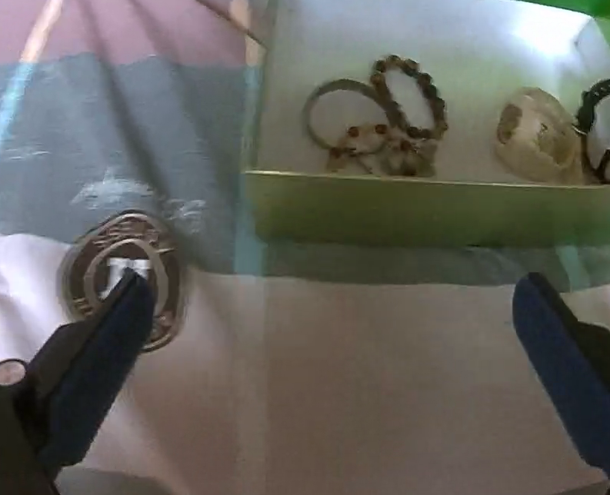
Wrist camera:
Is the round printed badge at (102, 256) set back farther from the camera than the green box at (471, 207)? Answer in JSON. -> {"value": true}
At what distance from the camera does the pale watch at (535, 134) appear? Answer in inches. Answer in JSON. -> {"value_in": 10.4}
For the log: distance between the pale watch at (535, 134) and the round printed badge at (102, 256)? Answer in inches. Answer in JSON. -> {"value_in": 10.7}
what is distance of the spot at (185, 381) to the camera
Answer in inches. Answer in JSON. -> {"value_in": 9.3}
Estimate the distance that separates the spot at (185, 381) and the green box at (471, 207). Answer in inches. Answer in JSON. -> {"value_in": 6.7}
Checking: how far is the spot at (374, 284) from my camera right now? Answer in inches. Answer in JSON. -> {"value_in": 10.3}
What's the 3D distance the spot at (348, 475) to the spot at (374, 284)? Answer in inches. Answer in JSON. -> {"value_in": 4.2}
